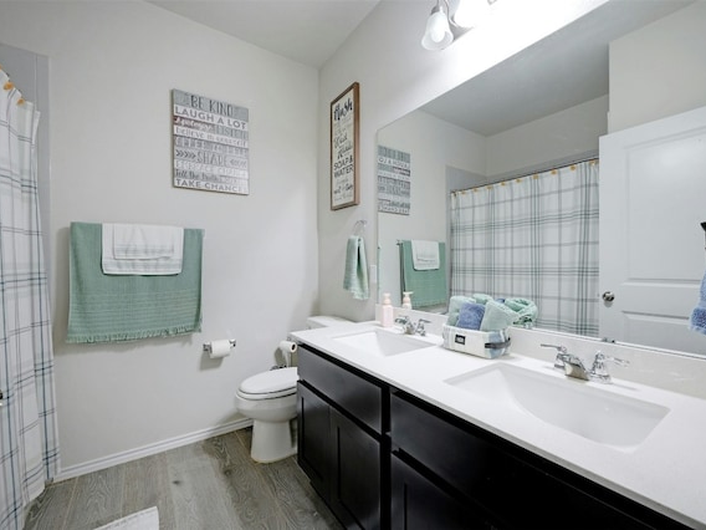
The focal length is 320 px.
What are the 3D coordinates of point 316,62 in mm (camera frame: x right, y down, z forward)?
(-273, -1537, 2427)

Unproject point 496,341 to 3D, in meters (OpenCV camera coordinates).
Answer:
(0.51, 0.27, 1.10)

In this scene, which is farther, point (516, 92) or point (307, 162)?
point (307, 162)

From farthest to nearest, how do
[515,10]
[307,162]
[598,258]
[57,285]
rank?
1. [307,162]
2. [57,285]
3. [515,10]
4. [598,258]

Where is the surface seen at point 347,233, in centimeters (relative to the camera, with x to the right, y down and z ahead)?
(-3, -22, 218)

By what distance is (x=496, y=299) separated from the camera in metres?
1.27

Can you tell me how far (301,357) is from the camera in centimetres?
155

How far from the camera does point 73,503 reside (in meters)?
1.58

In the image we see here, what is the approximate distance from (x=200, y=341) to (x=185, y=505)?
2.87ft

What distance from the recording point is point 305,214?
97.3 inches

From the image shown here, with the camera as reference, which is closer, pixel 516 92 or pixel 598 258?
pixel 598 258

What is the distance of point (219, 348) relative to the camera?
2068mm

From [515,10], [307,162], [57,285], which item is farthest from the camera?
[307,162]

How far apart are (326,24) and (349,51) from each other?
0.21 m

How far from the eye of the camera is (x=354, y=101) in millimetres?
2060

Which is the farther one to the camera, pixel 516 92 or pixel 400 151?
pixel 400 151

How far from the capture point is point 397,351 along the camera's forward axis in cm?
153

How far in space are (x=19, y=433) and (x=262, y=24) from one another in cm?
241

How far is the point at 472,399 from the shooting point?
2.60 feet

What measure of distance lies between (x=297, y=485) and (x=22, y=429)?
1.17 meters

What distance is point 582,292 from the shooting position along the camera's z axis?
1.02 metres

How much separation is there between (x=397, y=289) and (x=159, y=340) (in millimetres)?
1471

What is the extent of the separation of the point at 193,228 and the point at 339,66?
1506 millimetres
